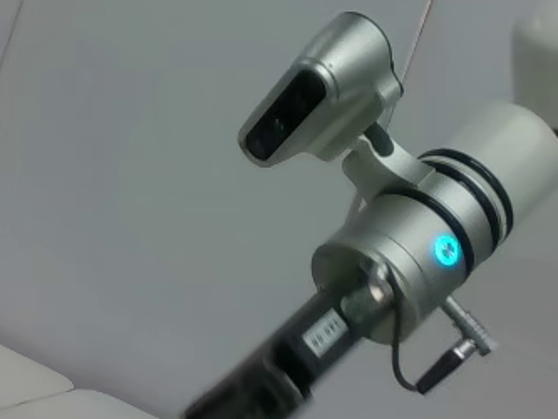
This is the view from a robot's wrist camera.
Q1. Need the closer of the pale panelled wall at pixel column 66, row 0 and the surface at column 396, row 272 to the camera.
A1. the surface at column 396, row 272

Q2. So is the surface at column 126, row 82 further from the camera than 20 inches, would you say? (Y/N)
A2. Y

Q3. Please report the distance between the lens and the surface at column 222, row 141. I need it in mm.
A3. 878 millimetres

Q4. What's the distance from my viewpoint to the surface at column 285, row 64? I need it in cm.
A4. 86.5 centimetres

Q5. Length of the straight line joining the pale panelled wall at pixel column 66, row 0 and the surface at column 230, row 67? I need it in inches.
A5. 6.7 inches

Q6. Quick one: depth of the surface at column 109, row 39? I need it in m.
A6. 0.903 metres

